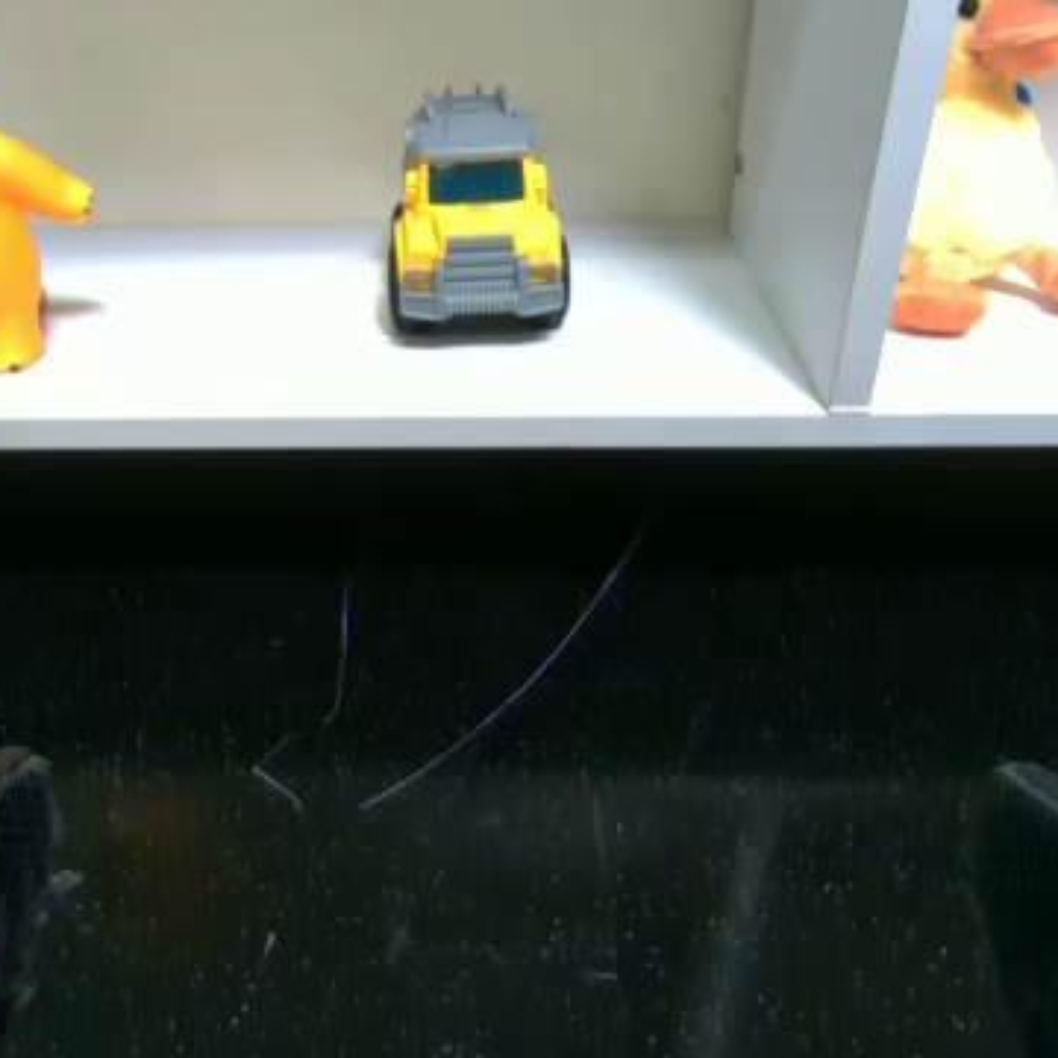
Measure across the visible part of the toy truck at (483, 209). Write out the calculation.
Actual size ≈ 5.3 cm
Edges: (394, 213), (549, 207)
Apparent size = √((549 - 394)² + (213 - 207)²) = 155 px
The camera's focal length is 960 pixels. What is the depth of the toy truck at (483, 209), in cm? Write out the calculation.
Distance = focal length × actual size / apparent size = 960 × 5.3 / 155 = 32.8 cm
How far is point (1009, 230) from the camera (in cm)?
33.0
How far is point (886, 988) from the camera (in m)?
0.238
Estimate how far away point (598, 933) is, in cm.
25.4
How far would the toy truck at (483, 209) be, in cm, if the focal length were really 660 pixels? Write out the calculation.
Distance = focal length × actual size / apparent size = 660 × 5.3 / 155 = 22.6 cm
